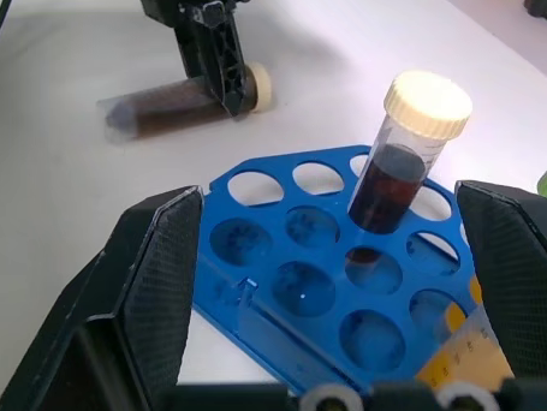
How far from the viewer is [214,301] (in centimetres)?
22.8

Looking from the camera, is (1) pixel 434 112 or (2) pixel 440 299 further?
(2) pixel 440 299

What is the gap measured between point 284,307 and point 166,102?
167 millimetres

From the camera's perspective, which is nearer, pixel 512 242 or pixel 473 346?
pixel 512 242

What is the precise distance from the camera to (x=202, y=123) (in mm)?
323

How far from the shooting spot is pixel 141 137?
0.306 m

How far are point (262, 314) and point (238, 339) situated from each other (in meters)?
0.034

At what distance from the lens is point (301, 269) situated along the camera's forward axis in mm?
214

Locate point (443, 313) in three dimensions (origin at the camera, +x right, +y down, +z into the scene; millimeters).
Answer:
(78, 50, 217)

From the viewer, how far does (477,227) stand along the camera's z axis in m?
0.094

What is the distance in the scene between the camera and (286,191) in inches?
9.51

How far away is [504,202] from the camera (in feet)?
0.268

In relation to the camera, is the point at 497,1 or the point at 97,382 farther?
the point at 497,1

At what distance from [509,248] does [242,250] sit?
159 mm

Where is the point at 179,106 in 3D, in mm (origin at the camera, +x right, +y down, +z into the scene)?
(-60, -64, 307)

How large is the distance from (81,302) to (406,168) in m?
0.166

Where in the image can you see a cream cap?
(428, 106)

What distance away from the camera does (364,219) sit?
230mm
